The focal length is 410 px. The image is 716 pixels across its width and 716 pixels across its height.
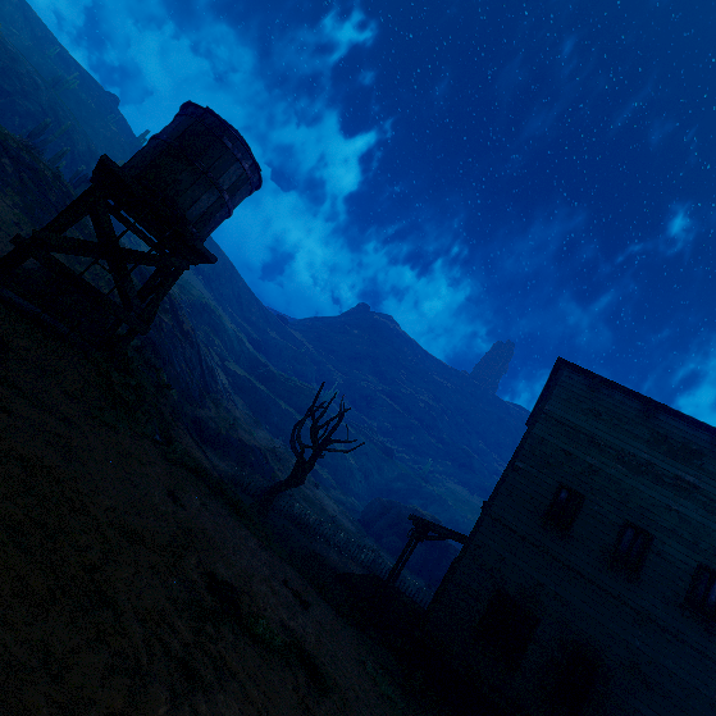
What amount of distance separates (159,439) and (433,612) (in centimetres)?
940

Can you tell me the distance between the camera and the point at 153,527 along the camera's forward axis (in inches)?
207

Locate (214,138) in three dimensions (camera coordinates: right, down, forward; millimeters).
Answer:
(-3485, -5348, 10017)

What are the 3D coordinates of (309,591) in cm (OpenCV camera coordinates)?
(-115, 559, 1000)

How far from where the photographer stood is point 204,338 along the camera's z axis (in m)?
50.9

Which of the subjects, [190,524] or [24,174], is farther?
[24,174]

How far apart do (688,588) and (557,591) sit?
348 centimetres

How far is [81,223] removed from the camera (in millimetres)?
23027

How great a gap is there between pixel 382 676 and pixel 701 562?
9786mm

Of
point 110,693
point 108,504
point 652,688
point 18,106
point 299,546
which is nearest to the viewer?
point 110,693

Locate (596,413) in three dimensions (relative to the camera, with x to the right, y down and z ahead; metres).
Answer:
(8.18, 1.88, 13.81)

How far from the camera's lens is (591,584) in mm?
11874

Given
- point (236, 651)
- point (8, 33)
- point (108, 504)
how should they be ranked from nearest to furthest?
point (236, 651) → point (108, 504) → point (8, 33)

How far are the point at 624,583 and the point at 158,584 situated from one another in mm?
13070

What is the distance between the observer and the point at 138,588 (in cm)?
362

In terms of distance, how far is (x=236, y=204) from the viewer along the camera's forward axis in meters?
11.2

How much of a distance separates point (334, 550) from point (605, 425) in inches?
602

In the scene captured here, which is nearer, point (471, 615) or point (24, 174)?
point (471, 615)

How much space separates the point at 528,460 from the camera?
538 inches

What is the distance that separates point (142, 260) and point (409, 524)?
39.0 metres

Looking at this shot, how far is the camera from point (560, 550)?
12.4 m

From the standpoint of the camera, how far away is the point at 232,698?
337cm

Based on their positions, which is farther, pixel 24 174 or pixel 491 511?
pixel 24 174
